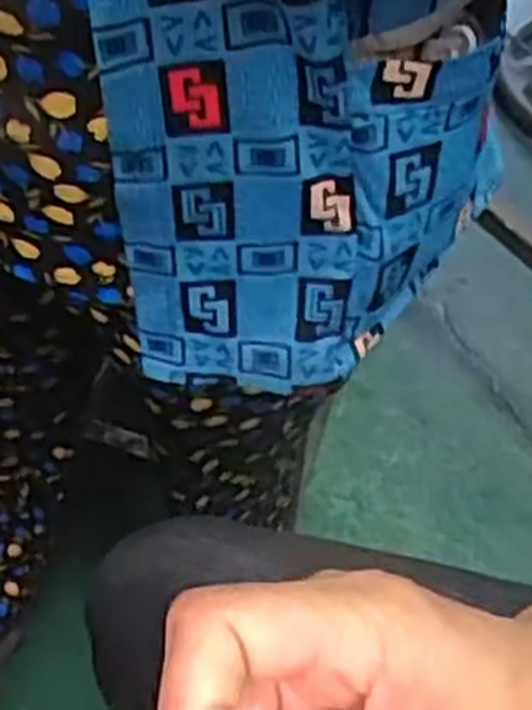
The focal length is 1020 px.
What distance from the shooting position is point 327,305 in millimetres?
522

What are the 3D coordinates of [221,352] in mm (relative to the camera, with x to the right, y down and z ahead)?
(-24, -2, 547)

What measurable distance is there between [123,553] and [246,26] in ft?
1.000

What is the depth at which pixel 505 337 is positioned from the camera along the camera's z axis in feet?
5.078

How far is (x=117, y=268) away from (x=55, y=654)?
764 millimetres

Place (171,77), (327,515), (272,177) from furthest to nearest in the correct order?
(327,515), (272,177), (171,77)

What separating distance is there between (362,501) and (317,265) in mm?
913

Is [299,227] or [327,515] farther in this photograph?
[327,515]

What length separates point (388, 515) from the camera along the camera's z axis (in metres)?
1.389

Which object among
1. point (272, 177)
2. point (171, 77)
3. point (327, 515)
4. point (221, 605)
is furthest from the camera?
point (327, 515)

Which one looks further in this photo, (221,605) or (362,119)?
(362,119)

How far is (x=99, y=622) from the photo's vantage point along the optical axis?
1.919 ft

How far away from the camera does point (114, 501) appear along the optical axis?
3.911 feet

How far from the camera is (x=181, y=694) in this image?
20.2 cm

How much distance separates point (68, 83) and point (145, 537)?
0.874ft

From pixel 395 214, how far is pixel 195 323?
0.119 metres

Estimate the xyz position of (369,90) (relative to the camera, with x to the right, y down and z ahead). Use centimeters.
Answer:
(4.6, -11.8, 45.1)

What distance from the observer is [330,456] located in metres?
1.393

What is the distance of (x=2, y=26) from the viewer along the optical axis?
16.51 inches

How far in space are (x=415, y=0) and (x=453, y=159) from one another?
0.078 m

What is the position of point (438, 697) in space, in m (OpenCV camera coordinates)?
(0.036, 0.071, 0.215)

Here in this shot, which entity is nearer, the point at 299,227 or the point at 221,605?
the point at 221,605

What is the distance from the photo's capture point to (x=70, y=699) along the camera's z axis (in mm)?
1145
